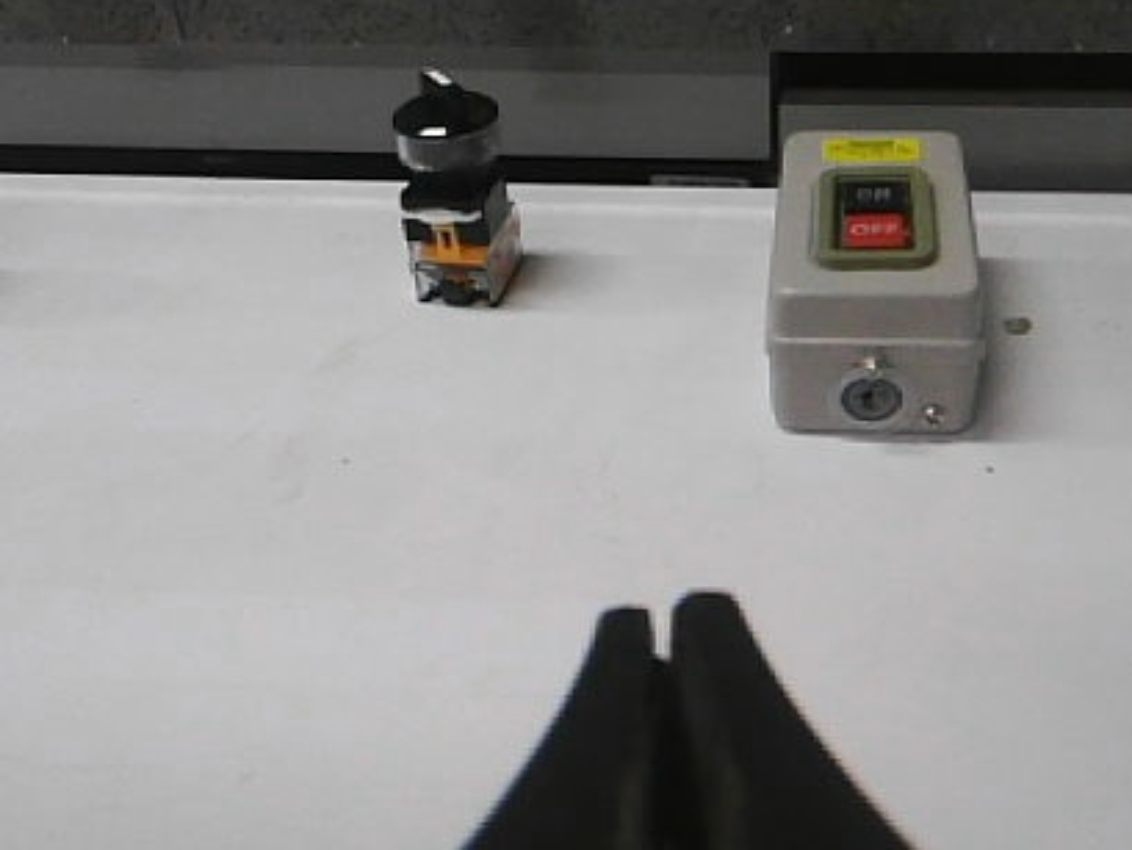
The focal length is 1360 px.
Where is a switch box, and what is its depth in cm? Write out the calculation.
Pixel: (875, 294)
Edge pixels: (770, 282), (978, 282)
Apparent size = 978 - 770 = 208 px
Physical size ~ 5.5 cm
Depth = focal length * physical size / apparent size = 1360 * 5.5 / 208 = 36.0 cm
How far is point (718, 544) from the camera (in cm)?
35.7
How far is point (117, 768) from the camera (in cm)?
30.7
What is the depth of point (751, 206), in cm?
50.9
